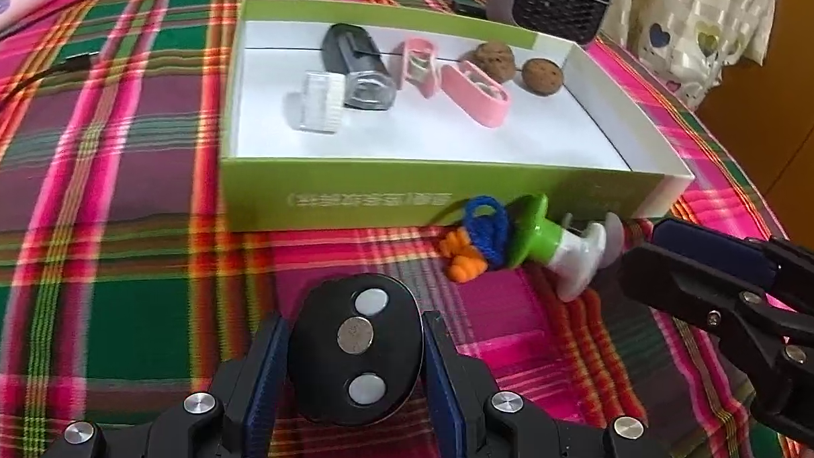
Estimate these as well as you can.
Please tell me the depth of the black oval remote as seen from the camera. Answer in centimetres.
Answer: Looks like 11.1 centimeters.
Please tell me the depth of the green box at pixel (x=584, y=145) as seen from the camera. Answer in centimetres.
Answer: Looks like 22.7 centimeters.
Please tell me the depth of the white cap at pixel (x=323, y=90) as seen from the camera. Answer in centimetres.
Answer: Looks like 17.1 centimeters.
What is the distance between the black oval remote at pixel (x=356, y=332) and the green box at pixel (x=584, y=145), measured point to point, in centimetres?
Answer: It's about 20.1 centimeters.
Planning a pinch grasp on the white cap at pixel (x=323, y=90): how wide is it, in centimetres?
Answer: I'd put it at 1.8 centimeters.
